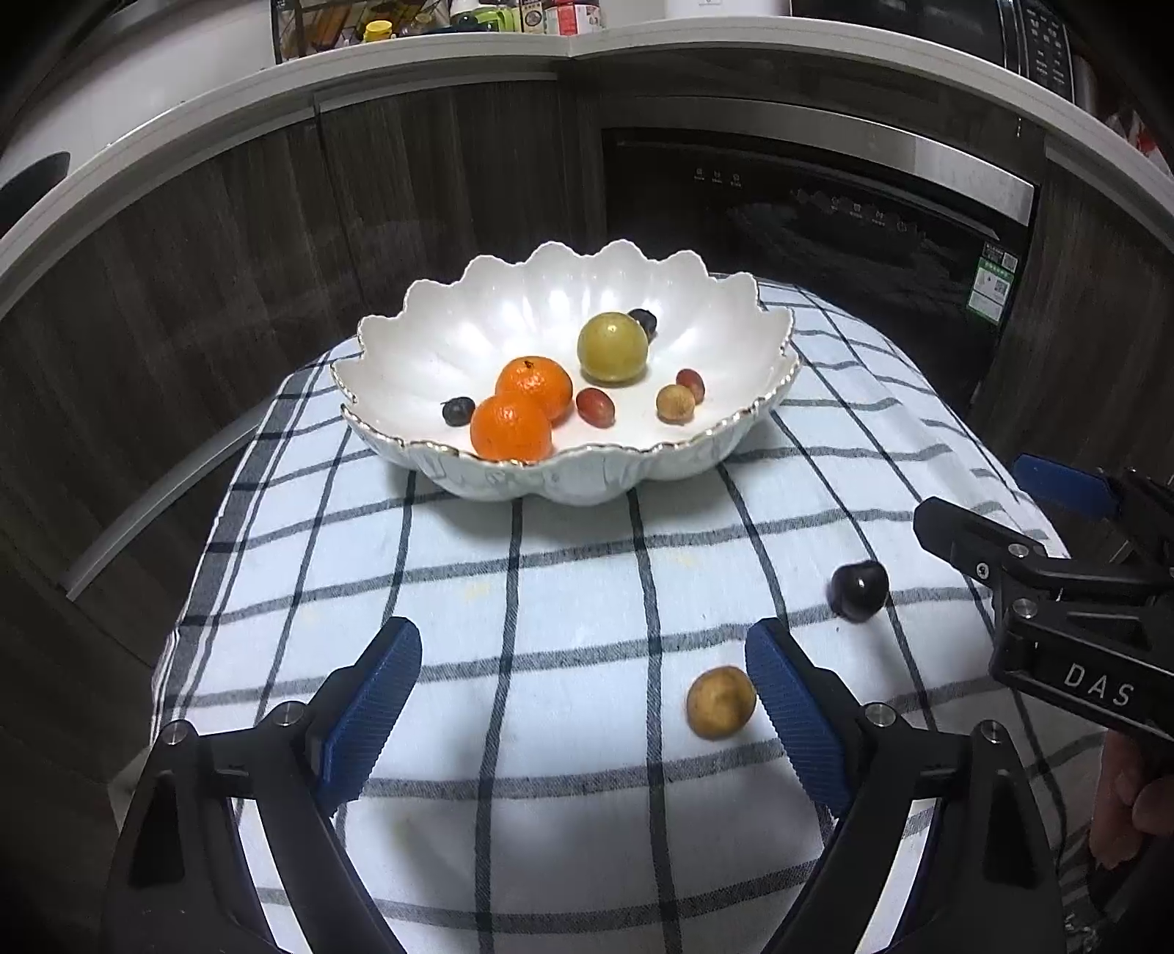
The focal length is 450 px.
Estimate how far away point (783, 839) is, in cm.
11.7
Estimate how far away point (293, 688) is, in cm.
16.8
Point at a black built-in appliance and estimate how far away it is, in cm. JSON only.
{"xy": [815, 219], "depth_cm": 40.6}
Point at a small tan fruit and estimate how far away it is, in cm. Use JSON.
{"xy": [720, 702], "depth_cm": 14.1}
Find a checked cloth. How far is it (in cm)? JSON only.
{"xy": [557, 573], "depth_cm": 21.1}
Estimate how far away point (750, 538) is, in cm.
21.5
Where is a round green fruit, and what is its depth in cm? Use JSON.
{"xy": [613, 346], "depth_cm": 27.7}
